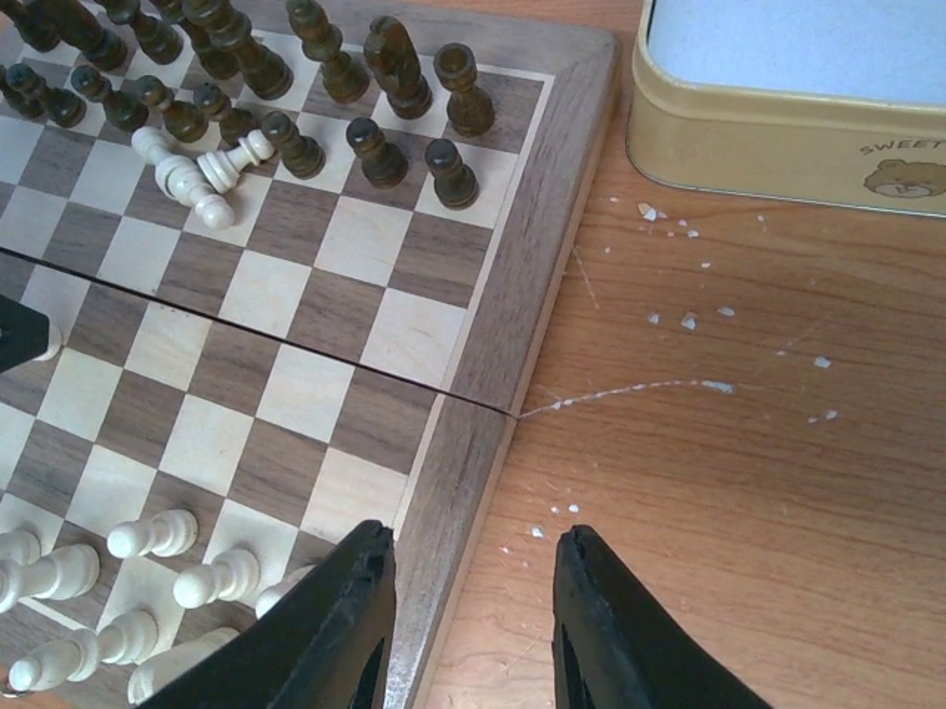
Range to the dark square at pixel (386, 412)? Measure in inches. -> 7.7 inches
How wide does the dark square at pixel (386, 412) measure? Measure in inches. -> 1.2 inches
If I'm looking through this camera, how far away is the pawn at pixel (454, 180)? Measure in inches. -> 7.6 inches
